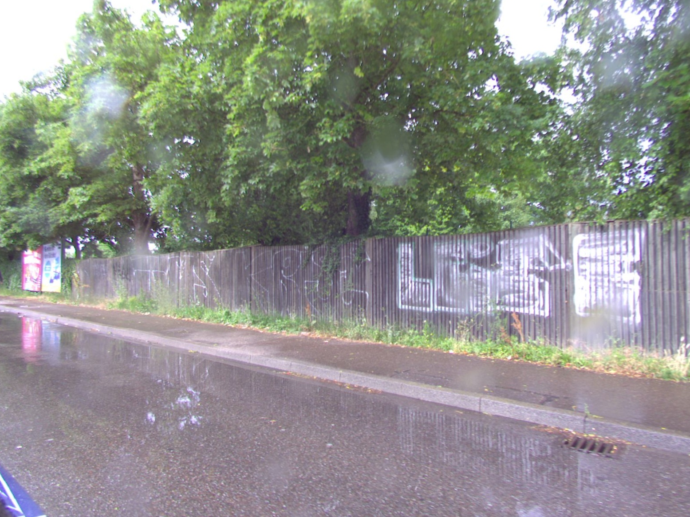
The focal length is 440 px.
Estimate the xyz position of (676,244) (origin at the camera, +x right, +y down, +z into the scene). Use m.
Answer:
(4.37, -0.17, 5.77)

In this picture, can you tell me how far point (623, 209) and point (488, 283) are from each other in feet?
7.31

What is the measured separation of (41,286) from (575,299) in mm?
27046

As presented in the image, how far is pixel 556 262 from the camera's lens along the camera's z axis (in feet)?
22.1

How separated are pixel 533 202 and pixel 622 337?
137ft

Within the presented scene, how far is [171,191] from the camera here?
1100 cm

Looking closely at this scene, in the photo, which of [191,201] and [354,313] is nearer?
[354,313]

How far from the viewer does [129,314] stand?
14755 mm

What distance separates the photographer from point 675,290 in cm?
576

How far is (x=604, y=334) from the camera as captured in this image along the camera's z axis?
6301mm

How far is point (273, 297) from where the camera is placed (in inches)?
444

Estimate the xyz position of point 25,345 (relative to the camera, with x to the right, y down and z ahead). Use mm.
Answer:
(-6683, 1771, 9370)

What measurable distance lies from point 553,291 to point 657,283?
4.40ft

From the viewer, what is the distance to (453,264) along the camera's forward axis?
7896 millimetres

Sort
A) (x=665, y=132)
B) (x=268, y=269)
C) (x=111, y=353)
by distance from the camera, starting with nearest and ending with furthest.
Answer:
(x=665, y=132) < (x=268, y=269) < (x=111, y=353)

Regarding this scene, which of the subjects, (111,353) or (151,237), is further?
(151,237)

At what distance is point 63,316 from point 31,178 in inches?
284

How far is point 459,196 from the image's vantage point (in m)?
9.51

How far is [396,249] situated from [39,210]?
16.6 m

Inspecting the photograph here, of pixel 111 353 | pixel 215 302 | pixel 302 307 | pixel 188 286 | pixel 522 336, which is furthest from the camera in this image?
pixel 111 353

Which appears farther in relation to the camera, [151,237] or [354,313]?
[151,237]

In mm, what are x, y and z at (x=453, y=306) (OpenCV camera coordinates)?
(1950, 836, 7892)

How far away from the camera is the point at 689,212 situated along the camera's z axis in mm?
5708
